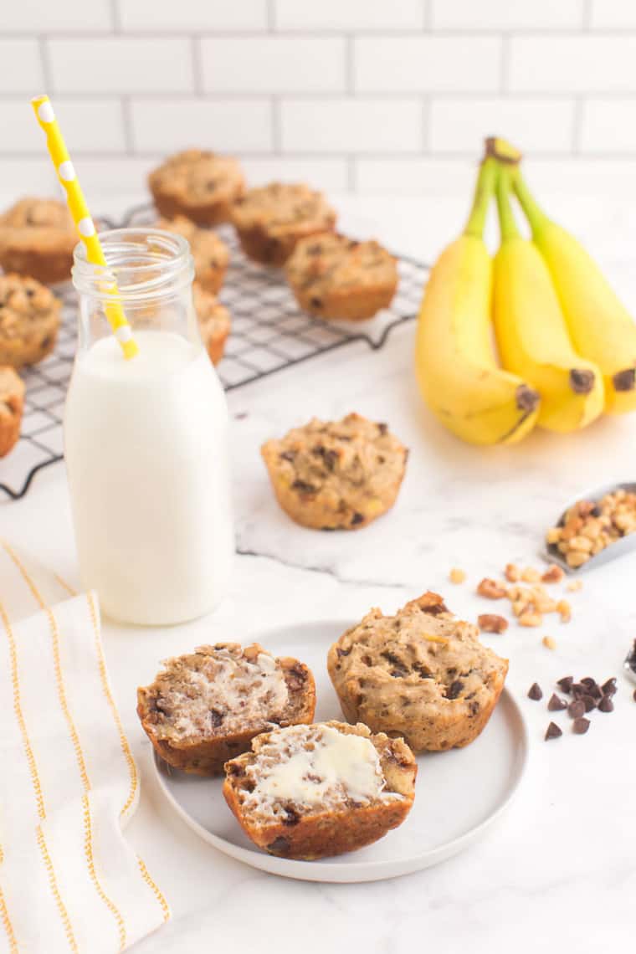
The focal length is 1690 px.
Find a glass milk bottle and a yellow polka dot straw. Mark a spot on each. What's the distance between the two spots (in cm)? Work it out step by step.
Glass milk bottle: at (148, 437), depth ≈ 68.1 cm
Yellow polka dot straw: at (82, 215), depth ≈ 64.7 cm
Offset across the image ≈ 8.7 cm
Depth offset = 68.1 − 64.7 = 3.4 cm
Total distance = √(offset across the image² + depth offset²) = √(8.7² + 3.4²) = 9.3 cm
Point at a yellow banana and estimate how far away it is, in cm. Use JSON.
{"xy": [467, 341], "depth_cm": 85.2}
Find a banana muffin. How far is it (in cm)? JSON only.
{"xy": [320, 788], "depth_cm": 58.8}
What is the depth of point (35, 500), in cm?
81.6
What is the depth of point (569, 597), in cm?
73.8
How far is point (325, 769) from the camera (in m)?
0.60
